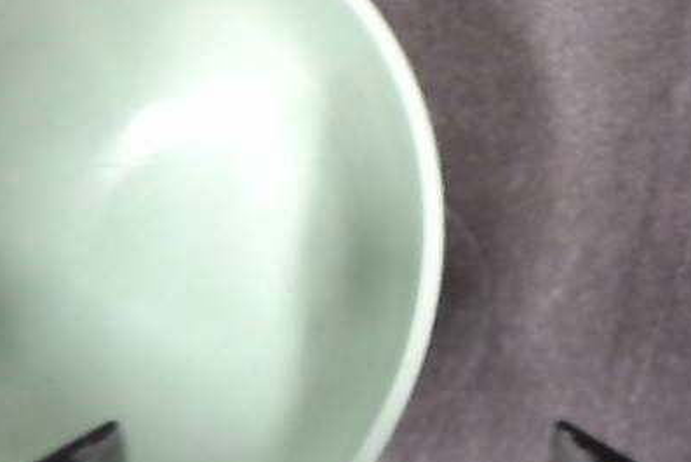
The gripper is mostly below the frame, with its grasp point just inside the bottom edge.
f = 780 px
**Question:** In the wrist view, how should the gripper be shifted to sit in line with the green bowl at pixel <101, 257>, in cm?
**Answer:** 6.3 left and 0.5 up

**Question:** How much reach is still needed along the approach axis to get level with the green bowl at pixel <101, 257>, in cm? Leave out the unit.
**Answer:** 8.2

